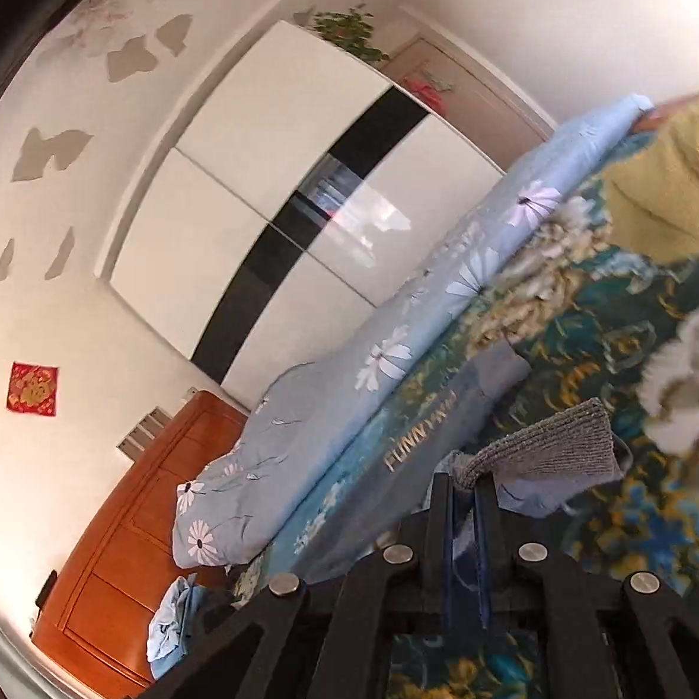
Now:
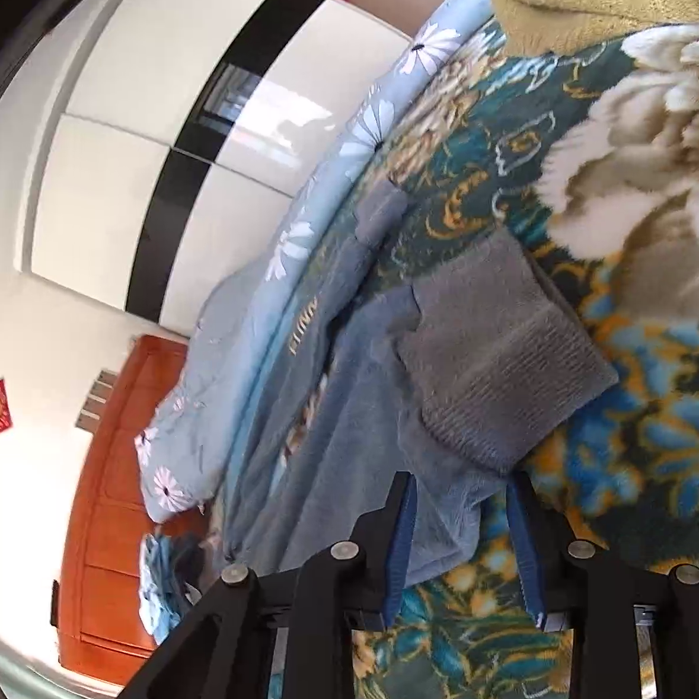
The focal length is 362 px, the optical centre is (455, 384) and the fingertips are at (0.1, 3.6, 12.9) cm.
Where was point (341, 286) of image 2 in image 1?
[468, 428]
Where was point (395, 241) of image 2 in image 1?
[512, 400]
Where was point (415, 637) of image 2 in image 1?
[511, 695]
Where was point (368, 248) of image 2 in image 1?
[492, 402]
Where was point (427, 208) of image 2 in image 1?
[546, 381]
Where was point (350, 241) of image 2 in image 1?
[476, 393]
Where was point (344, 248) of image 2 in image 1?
[471, 398]
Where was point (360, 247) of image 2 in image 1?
[486, 400]
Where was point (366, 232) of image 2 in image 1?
[493, 389]
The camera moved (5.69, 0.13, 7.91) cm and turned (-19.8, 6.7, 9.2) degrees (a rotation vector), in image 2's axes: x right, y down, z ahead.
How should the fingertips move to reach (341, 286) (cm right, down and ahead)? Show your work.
Same point in image 1: (468, 428)
Lens distortion: too large to triangulate
Depth ≈ 28.4 cm
Right of the camera ≈ -9.6 cm
Down from the camera ≈ -8.3 cm
Offset = (right, down, depth) - fingertips = (-9.6, -8.3, 28.4) - (0.1, 3.6, 12.9) = (-9.7, -11.9, 15.5) cm
Between the fingers? no
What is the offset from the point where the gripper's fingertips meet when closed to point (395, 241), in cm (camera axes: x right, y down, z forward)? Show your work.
Same point in image 1: (512, 400)
Lens distortion: too large to triangulate
Depth ≈ 27.1 cm
Right of the camera ≈ -4.9 cm
Down from the camera ≈ -11.5 cm
Offset = (right, down, depth) - fingertips = (-4.9, -11.5, 27.1) - (0.1, 3.6, 12.9) = (-5.0, -15.1, 14.2) cm
Between the fingers? no
